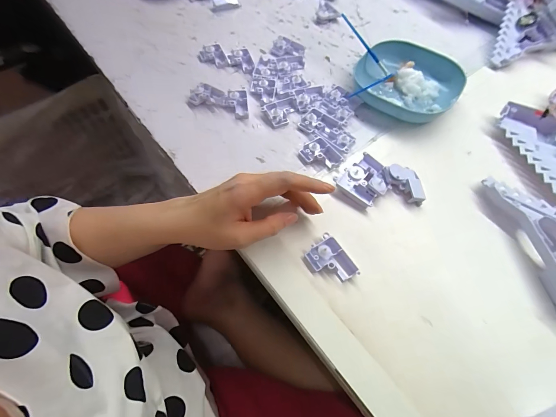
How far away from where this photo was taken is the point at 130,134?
1051 millimetres

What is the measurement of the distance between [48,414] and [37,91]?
156.4cm

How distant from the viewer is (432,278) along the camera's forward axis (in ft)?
0.982

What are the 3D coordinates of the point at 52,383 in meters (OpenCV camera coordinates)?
(-0.169, 0.131, 0.215)

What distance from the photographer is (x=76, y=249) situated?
0.307m

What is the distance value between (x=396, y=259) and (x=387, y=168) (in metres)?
0.107

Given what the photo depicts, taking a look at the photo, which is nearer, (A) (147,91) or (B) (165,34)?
(A) (147,91)

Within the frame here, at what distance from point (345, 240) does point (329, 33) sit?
0.380 metres

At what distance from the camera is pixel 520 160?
1.194ft

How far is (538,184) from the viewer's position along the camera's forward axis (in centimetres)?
34.3

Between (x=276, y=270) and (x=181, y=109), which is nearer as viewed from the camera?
(x=276, y=270)

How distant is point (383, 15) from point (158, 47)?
0.400 meters

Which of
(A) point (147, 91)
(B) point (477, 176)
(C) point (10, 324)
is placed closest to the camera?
(C) point (10, 324)

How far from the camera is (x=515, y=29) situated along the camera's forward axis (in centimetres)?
47.1

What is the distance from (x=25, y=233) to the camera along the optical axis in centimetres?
29.9

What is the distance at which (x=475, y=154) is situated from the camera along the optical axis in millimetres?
376

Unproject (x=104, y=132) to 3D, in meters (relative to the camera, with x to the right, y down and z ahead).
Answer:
(-0.607, -0.268, 1.006)

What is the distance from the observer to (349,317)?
27.1cm

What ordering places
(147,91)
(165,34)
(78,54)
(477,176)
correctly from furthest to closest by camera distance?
(78,54)
(165,34)
(147,91)
(477,176)

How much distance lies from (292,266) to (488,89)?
428 millimetres

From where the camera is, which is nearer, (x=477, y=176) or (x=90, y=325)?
(x=90, y=325)

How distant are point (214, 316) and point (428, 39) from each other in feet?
1.993

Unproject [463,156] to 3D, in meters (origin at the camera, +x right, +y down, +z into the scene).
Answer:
(0.242, -0.067, 0.373)
